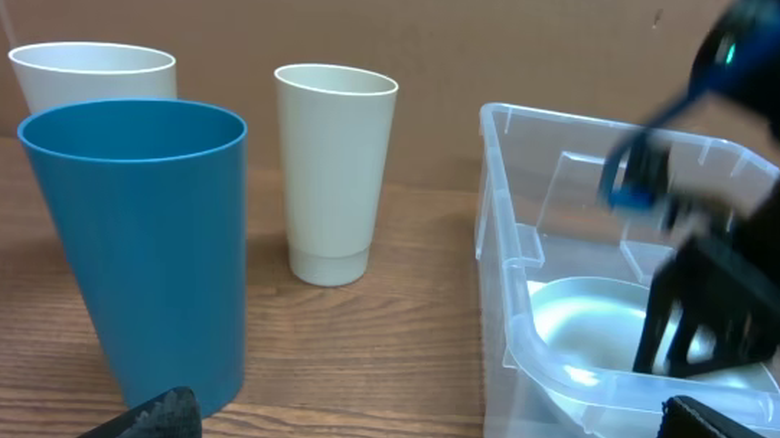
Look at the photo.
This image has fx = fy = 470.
* **the container at x=550, y=237 left/right from fingers:** 129 mm to the right
